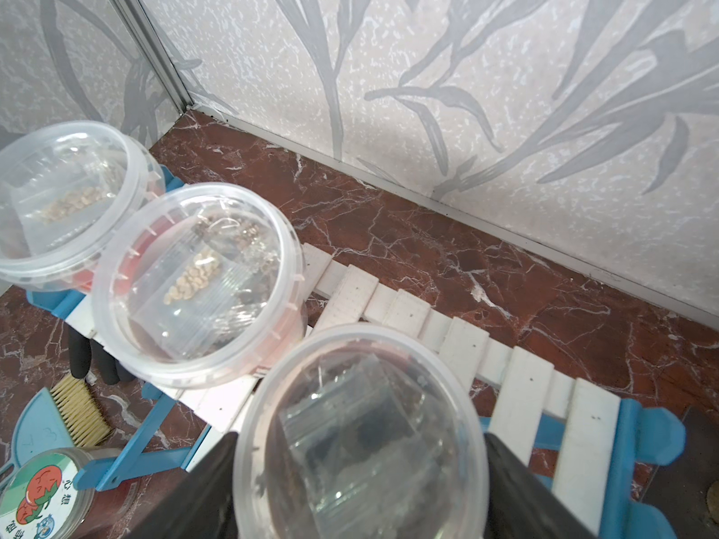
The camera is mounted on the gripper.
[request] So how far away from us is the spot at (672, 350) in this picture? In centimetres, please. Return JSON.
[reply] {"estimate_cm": 42.0}
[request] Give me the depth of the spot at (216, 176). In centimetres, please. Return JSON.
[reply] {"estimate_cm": 56.7}
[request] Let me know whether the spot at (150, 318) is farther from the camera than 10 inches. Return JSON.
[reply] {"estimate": false}
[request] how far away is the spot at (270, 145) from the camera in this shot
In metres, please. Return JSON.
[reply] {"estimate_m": 0.597}
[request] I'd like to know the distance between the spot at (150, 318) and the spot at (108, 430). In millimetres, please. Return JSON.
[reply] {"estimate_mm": 427}
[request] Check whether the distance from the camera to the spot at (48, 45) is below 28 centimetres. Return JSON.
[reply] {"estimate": false}
